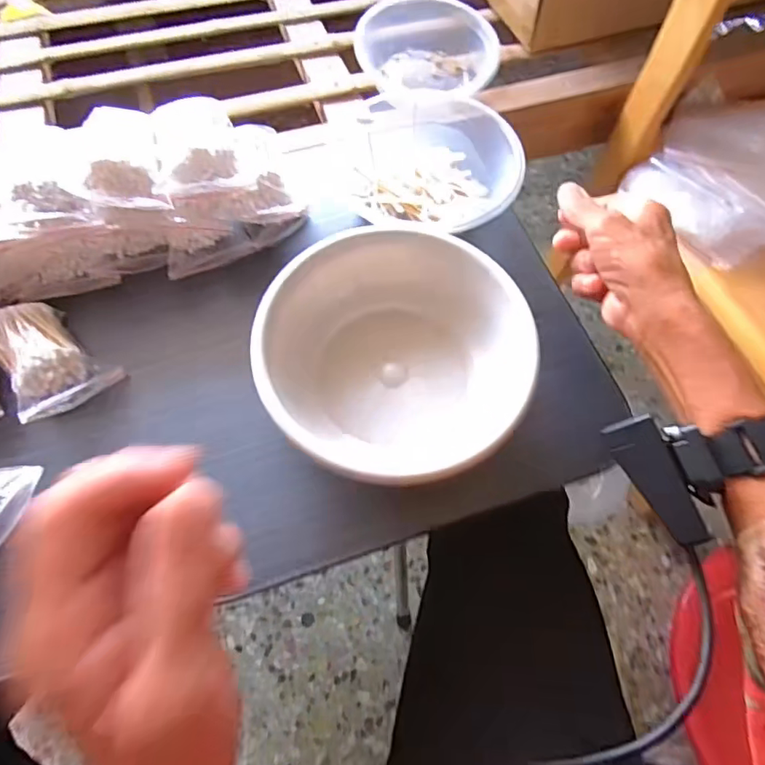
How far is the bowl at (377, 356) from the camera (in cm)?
38.5
